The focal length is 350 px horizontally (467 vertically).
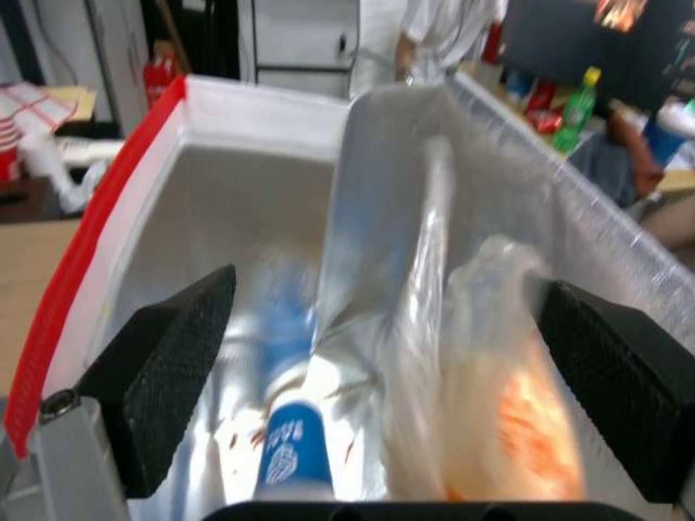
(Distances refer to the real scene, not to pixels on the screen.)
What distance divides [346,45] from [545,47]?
1.76 metres

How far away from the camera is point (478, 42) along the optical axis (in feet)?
5.35

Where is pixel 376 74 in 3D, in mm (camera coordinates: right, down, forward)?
(133, -681, 1703)

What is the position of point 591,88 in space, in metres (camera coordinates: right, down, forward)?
(0.692, -0.372, 0.997)

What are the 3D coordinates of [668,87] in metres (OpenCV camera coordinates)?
(0.931, -0.381, 1.018)

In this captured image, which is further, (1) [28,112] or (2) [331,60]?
(2) [331,60]

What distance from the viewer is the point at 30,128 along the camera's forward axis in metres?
0.82

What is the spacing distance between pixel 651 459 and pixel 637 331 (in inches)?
0.88

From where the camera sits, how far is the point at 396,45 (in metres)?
1.59

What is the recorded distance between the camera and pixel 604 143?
3.552 ft

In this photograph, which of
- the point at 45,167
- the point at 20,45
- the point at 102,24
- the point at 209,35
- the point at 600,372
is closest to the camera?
the point at 600,372

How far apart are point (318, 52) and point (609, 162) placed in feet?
6.50

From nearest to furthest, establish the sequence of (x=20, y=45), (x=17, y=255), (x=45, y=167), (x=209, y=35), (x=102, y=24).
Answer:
1. (x=17, y=255)
2. (x=45, y=167)
3. (x=20, y=45)
4. (x=102, y=24)
5. (x=209, y=35)

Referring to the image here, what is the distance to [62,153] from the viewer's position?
827 millimetres

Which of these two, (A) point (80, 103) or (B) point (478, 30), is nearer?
(A) point (80, 103)

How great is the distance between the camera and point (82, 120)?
36.05 inches

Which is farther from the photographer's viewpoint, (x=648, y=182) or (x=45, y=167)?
(x=648, y=182)

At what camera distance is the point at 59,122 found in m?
0.88

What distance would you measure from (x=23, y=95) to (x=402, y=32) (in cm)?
131.6

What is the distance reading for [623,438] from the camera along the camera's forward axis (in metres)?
0.08

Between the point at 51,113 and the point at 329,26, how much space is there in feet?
6.25

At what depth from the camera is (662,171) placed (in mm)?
1021

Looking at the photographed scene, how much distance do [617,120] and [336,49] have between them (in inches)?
74.91
